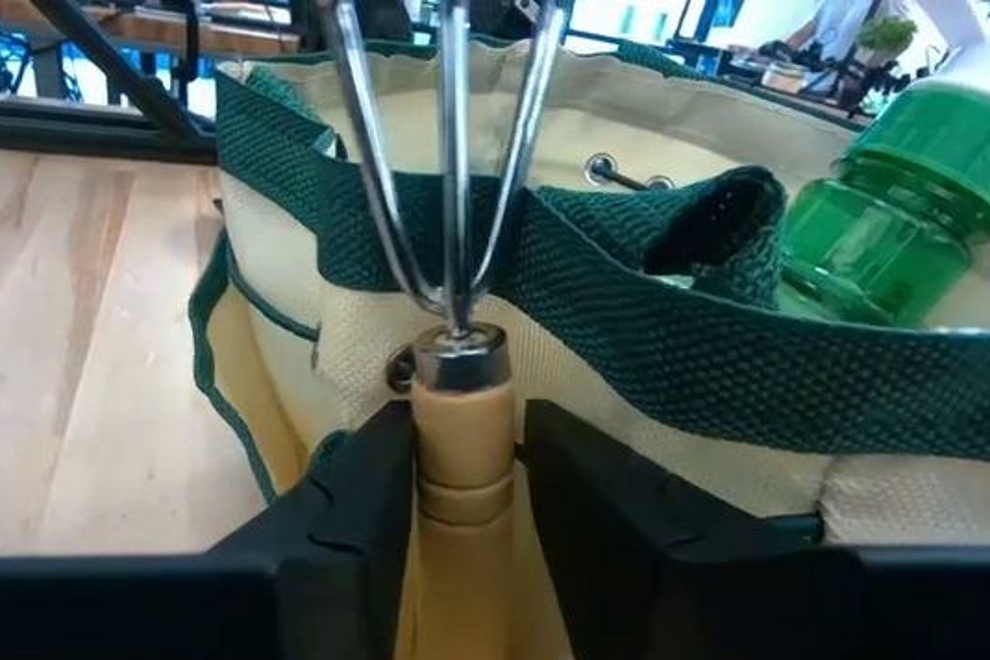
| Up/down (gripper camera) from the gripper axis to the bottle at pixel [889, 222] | up |
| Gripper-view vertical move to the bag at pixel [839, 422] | up |
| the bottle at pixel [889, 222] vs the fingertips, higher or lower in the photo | higher |
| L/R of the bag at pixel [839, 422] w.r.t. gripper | right |
